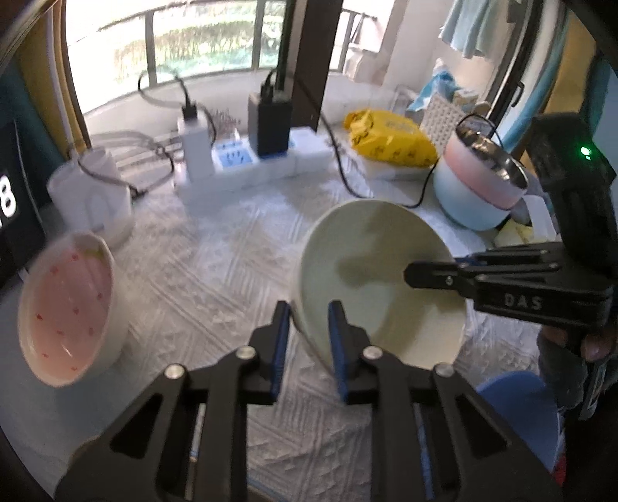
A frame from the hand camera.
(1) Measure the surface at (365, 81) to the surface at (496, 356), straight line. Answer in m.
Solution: 2.17 meters
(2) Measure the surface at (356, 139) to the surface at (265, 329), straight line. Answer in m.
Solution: 0.26 meters
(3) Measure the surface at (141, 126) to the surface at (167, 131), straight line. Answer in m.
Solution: 0.21 meters
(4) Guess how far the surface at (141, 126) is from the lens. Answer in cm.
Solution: 116 centimeters
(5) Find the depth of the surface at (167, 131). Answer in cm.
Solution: 130 centimeters
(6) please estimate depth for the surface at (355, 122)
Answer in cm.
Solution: 27 centimeters
